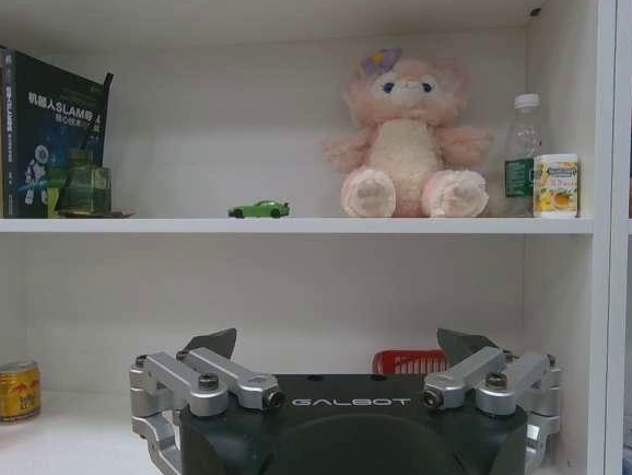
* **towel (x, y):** not found
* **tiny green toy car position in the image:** column 259, row 209
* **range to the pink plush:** 62.8 centimetres
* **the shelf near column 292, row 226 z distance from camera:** 54.4 centimetres
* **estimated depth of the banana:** banana not visible
